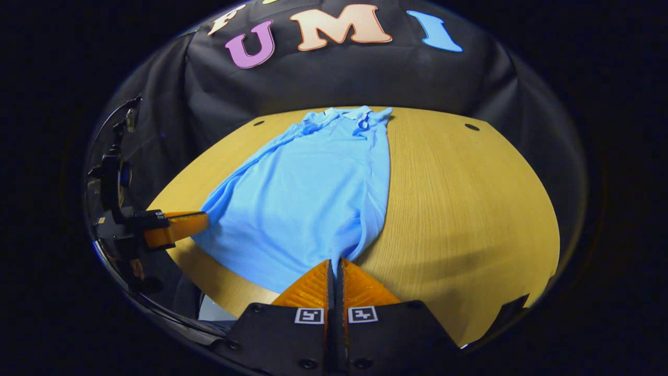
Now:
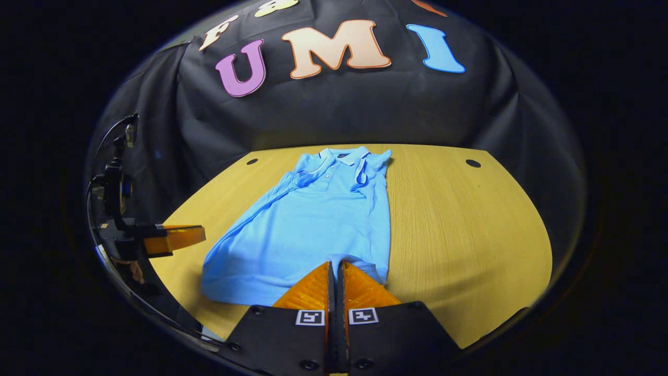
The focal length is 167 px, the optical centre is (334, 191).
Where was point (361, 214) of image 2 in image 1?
[362, 152]
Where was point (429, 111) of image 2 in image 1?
[428, 80]
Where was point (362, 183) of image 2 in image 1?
[364, 127]
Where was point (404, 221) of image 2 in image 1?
[403, 158]
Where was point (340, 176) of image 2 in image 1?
[342, 125]
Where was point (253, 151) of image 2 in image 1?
[259, 116]
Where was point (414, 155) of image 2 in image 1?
[414, 116]
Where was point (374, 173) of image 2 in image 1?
[376, 123]
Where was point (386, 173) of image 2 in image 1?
[387, 124]
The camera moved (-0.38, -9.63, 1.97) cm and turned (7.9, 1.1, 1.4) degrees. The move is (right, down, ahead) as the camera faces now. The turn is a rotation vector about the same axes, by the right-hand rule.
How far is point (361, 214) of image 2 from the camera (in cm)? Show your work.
Same point in image 1: (362, 152)
Lens distortion: too large to triangulate
Depth by eye ~ 31.4 cm
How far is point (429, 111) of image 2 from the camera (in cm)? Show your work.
Same point in image 1: (428, 80)
Lens distortion: too large to triangulate
Depth by eye ~ 45.3 cm
